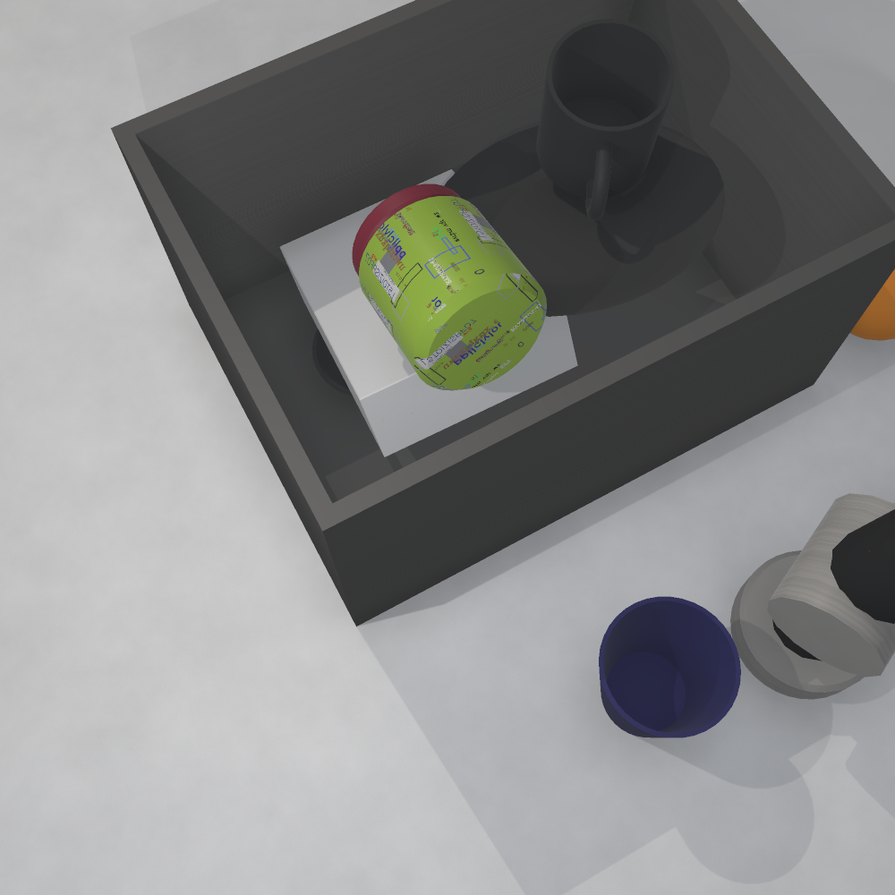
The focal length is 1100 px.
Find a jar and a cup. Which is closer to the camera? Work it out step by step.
Jar: at (447, 287), depth ≈ 60.7 cm
Cup: at (668, 669), depth ≈ 76.8 cm
Depths: 60.7 < 76.8
Answer: jar
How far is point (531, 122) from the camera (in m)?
0.887
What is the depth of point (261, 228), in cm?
82.8
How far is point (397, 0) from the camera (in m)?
1.007
